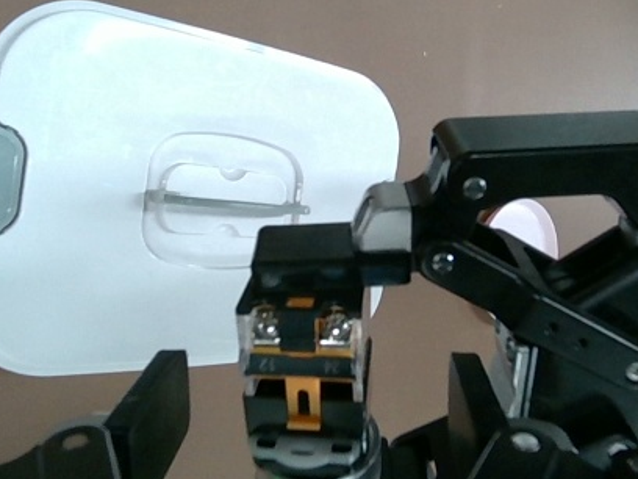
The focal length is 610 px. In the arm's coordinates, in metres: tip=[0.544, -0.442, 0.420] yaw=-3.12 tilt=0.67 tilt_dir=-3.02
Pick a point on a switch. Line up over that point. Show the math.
Switch: pixel (308, 368)
Spot straight below the gripper: (317, 398)
Offset right in the image ≈ -0.012 m
Offset up in the image ≈ 0.015 m
Image right, in the arm's axes = (cos(yaw), sin(yaw)) = (cos(-3.12), sin(-3.12)) = (-1.000, -0.022)
Image up, in the arm's axes = (-sin(yaw), cos(yaw)) = (0.022, -1.000)
Move = offset right * image right + offset up * image up = -0.012 * (-1.000, -0.022) + 0.015 * (0.022, -1.000) = (0.012, -0.015) m
New position = tip + move = (0.544, -0.442) + (0.012, -0.015) = (0.556, -0.457) m
Distance to move = sqrt(0.012^2 + (-0.015)^2) = 0.019 m
Already lined up (within 0.02 m)? 0.019 < 0.02, so yes
